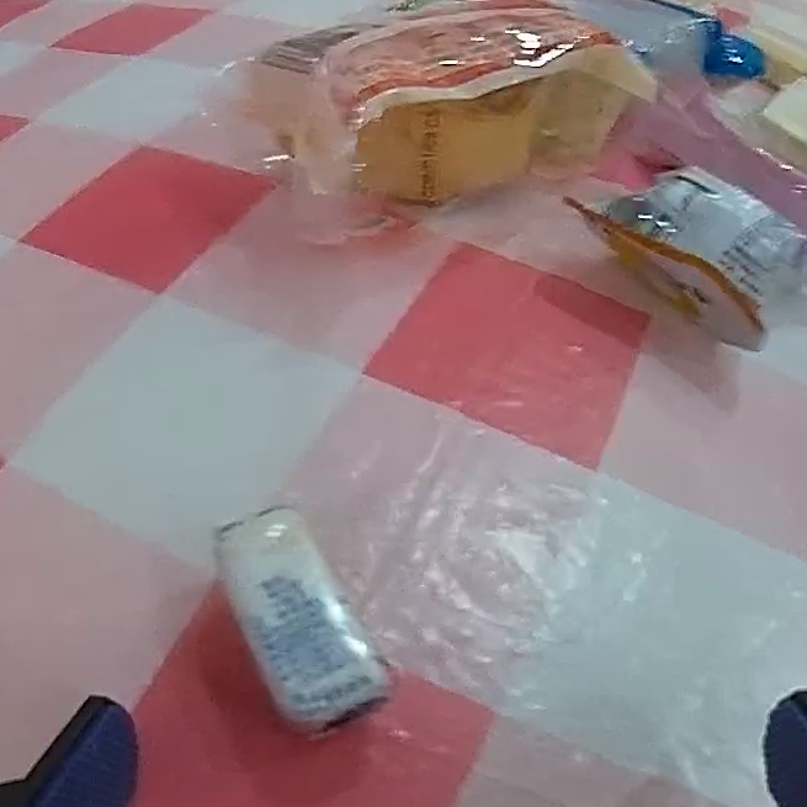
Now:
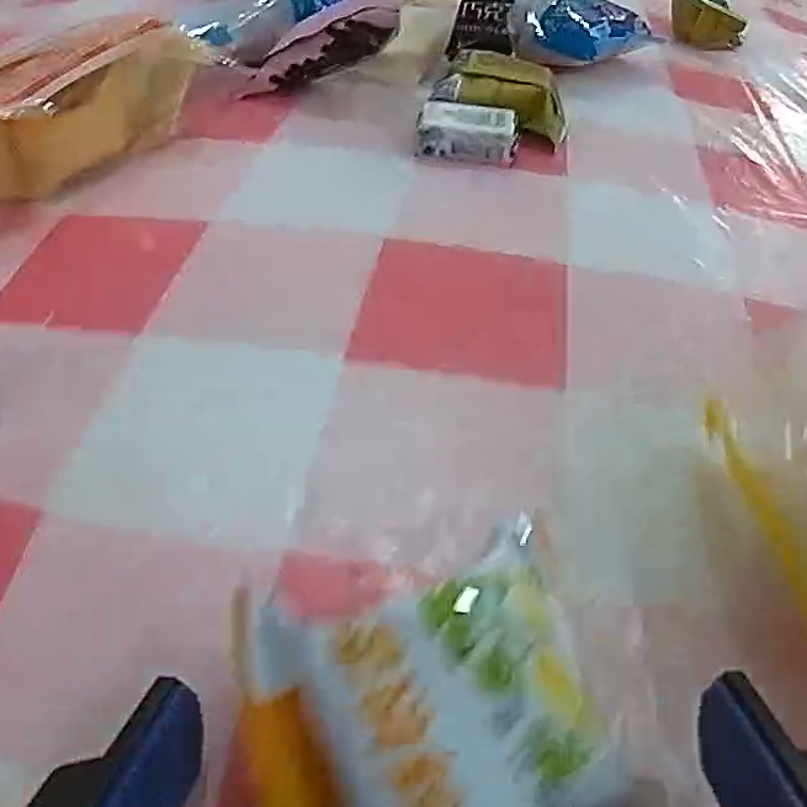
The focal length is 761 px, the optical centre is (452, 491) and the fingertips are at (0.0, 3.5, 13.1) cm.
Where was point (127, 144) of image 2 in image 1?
[528, 165]
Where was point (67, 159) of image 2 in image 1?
[475, 171]
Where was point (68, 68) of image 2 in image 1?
[506, 62]
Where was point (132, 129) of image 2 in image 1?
[533, 147]
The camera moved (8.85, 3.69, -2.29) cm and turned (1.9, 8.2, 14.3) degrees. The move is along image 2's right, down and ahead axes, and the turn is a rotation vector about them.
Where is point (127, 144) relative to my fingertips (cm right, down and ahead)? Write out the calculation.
In image 1: (528, 165)
Lens distortion: too large to triangulate
Depth: about 24.3 cm
Right of the camera: about -12.1 cm
Down from the camera: about -12.9 cm
From the fingertips = (right, down, depth) - fingertips = (-12.1, -12.9, 24.3) - (0.0, 3.5, 13.1) = (-12.1, -16.4, 11.2) cm
Between the fingers? no
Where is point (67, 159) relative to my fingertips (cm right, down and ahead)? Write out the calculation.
In image 1: (475, 171)
Lens distortion: too large to triangulate
Depth: about 21.7 cm
Right of the camera: about -13.1 cm
Down from the camera: about -11.3 cm
From the fingertips = (right, down, depth) - fingertips = (-13.1, -11.3, 21.7) - (0.0, 3.5, 13.1) = (-13.1, -14.8, 8.6) cm
Between the fingers? no
